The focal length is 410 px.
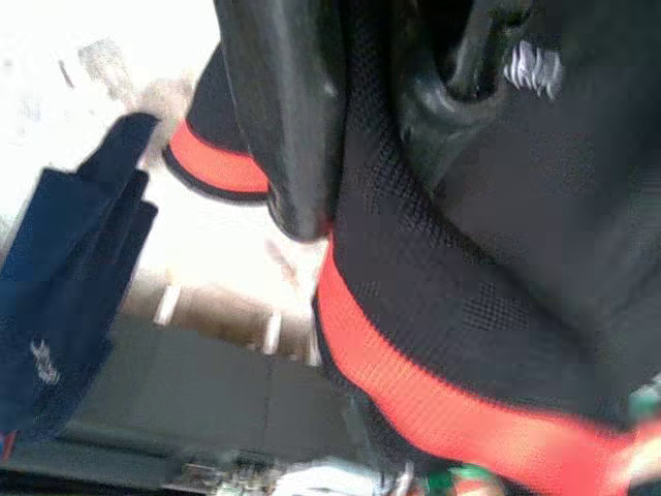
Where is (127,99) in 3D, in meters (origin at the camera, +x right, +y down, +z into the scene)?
(-0.478, -0.367, 0.954)

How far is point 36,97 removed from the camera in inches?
37.66

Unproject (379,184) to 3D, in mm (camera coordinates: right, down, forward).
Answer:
(7, -10, 58)

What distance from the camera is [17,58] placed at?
0.892m

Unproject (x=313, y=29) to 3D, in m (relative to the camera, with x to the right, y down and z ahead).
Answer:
(-0.003, -0.042, 0.076)

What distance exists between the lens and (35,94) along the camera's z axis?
37.49 inches

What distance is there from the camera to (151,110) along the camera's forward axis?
970 millimetres

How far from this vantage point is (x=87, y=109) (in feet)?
3.194

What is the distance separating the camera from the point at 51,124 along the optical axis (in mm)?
1011

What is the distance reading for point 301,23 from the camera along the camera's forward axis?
0.249 ft

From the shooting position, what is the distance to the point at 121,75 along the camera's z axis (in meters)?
0.913

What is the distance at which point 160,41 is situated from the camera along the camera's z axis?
861 mm
